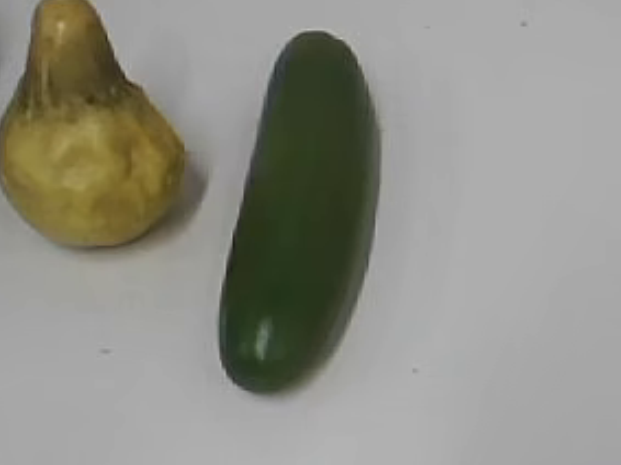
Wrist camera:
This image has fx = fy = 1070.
Q1. Is the cucumber too wide for the fingers, given they open to 10 centimetres? (yes/no)
A1. No

Q2. To reach the pear, does the cucumber need to go left or right, judging by the image?
A2. Left

Q3. From the pear, is the cucumber down or up in the frame?
A3. Down

